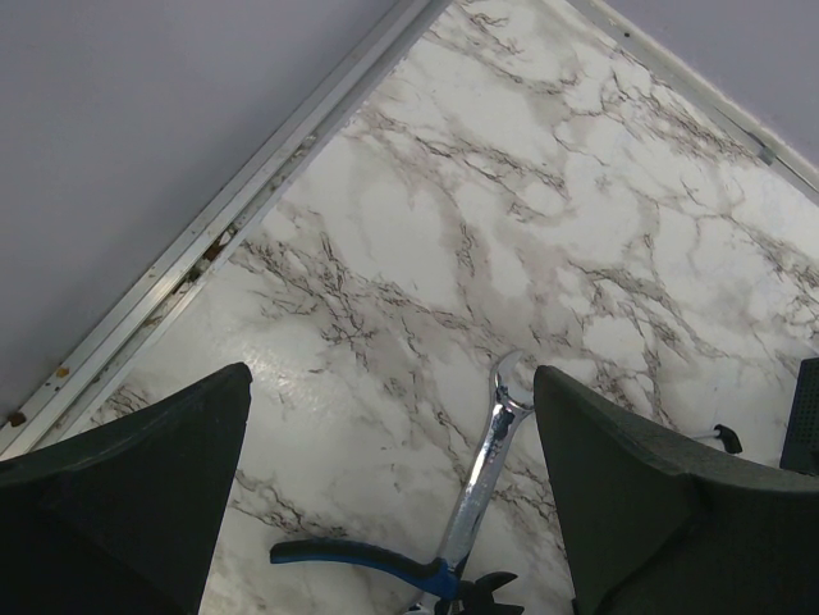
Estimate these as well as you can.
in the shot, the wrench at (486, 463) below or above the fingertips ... below
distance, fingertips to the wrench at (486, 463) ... 214 mm
